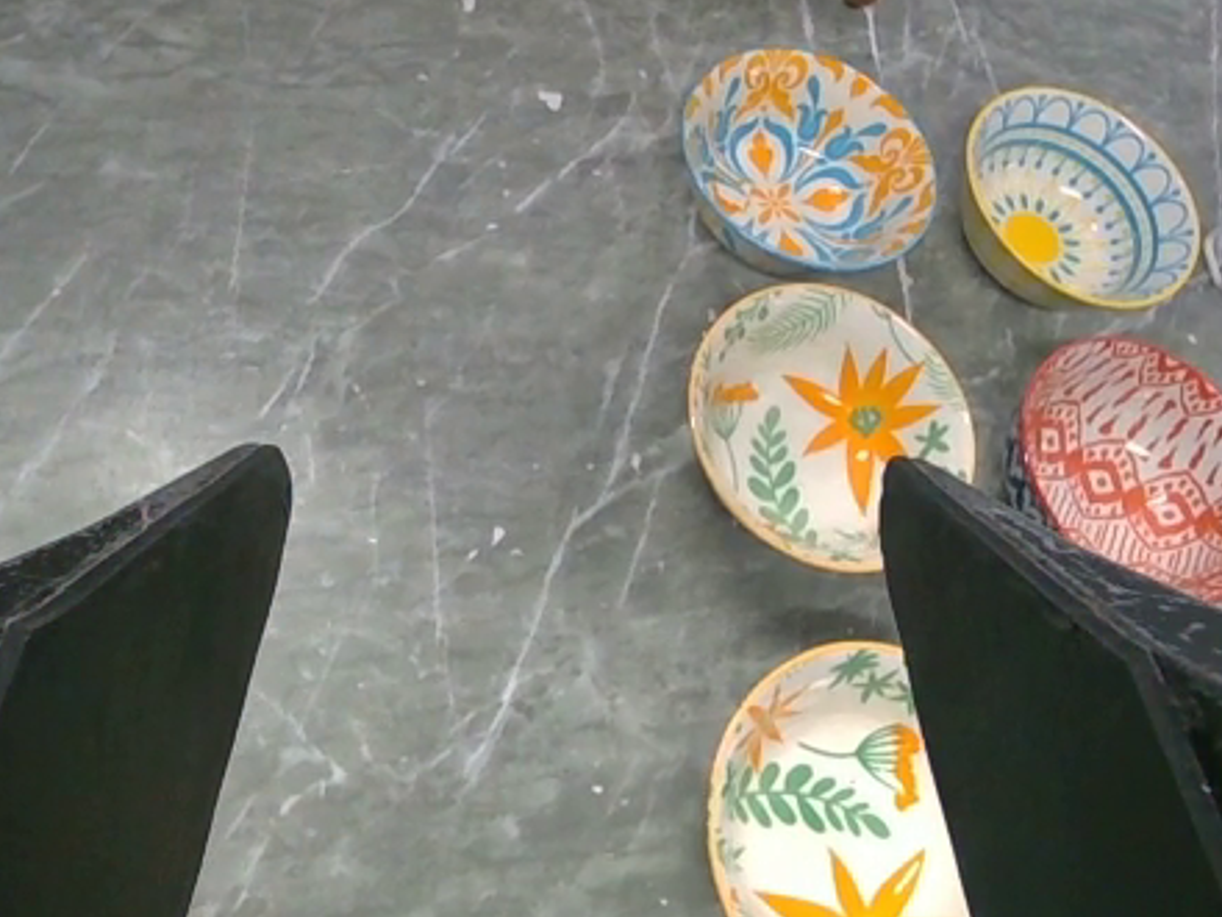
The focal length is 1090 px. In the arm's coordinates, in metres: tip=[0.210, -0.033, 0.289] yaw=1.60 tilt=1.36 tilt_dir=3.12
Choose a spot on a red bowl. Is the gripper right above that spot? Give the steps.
Red bowl: pixel (1142, 459)
Going straight down, the gripper lands at: (421, 738)
Error right in the picture ~ 0.316 m
Error up in the picture ~ 0.129 m
Picture right, in the arm's axes = (cos(yaw), sin(yaw)) = (cos(1.60), sin(1.60)) = (-0.029, 1.000)
Picture up, in the arm's axes = (-sin(yaw), cos(yaw)) = (-1.000, -0.029)
Move = error right * picture right + error up * picture up = 0.316 * (-0.029, 1.000) + 0.129 * (-1.000, -0.029) = (-0.138, 0.312) m
Target = tip + move = (0.210, -0.033) + (-0.138, 0.312) = (0.072, 0.279) m
Length of the move = sqrt((-0.138)**2 + 0.312**2) = 0.341 m
Lined up (within 0.02 m)? 0.341 >= 0.02, so no
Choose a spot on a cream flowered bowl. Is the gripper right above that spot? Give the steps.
Cream flowered bowl: pixel (829, 840)
Going straight down, the gripper lands at: (421, 738)
Error right in the picture ~ 0.151 m
Error up in the picture ~ -0.031 m
Picture right, in the arm's axes = (cos(yaw), sin(yaw)) = (cos(1.60), sin(1.60)) = (-0.029, 1.000)
Picture up, in the arm's axes = (-sin(yaw), cos(yaw)) = (-1.000, -0.029)
Move = error right * picture right + error up * picture up = 0.151 * (-0.029, 1.000) + (-0.031) * (-1.000, -0.029) = (0.027, 0.152) m
Target = tip + move = (0.210, -0.033) + (0.027, 0.152) = (0.237, 0.119) m
Length of the move = sqrt(0.027**2 + 0.152**2) = 0.154 m
Lined up (within 0.02 m)? 0.154 >= 0.02, so no
